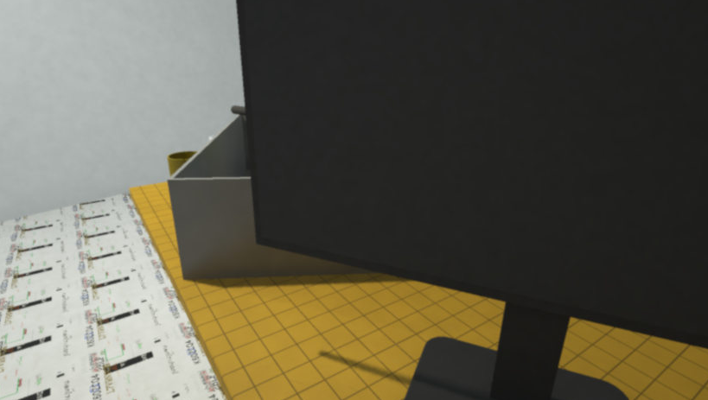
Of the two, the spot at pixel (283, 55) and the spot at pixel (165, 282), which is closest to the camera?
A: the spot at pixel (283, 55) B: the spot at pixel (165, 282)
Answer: A
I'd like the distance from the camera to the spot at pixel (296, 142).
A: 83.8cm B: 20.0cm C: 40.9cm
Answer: C
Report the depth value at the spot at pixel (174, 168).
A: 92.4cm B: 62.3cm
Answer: A
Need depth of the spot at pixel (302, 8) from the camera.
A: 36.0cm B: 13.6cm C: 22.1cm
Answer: A
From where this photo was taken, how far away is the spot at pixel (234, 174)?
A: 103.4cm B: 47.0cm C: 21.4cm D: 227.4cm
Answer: A
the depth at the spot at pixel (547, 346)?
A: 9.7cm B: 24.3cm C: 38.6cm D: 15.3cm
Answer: C
